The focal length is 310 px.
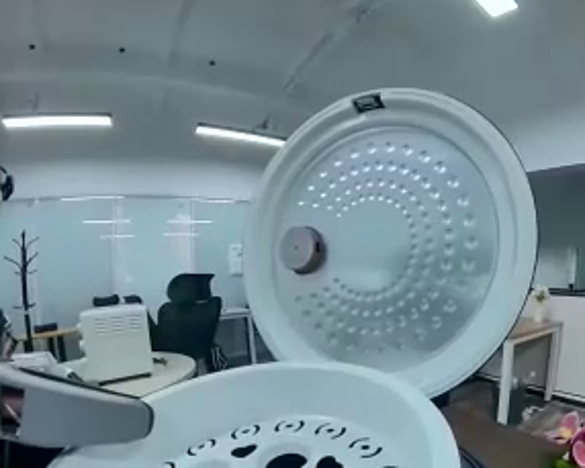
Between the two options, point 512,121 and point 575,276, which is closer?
point 512,121

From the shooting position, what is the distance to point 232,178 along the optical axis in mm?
5425

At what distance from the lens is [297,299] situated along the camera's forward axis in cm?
29.6

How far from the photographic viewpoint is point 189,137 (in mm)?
5258

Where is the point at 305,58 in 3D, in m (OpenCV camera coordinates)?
(0.035, -2.071, 3.800)

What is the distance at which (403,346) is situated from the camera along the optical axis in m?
0.22

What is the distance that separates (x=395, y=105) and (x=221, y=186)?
17.350 ft

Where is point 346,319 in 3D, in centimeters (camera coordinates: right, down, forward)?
(4.3, 7.1, 25.6)

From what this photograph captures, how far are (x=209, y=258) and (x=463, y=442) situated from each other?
16.120 feet

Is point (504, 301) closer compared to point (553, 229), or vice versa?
point (504, 301)

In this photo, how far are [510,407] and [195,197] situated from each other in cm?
501.1

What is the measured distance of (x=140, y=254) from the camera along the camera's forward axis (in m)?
4.86

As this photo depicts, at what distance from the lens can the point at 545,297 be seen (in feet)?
5.92

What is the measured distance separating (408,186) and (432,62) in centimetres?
402.4

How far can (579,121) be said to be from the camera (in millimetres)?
1908

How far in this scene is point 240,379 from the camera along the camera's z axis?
0.648ft

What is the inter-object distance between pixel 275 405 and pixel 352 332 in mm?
96

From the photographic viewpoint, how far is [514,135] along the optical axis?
2.48 m

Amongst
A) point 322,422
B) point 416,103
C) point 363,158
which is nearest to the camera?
point 322,422

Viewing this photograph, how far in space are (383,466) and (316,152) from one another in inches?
10.47

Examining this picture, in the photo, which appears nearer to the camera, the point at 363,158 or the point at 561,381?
the point at 363,158

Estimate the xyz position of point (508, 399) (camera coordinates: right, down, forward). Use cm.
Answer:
(126.6, 97.2, 137.0)

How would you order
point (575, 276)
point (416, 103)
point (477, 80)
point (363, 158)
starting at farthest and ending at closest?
point (575, 276), point (477, 80), point (363, 158), point (416, 103)
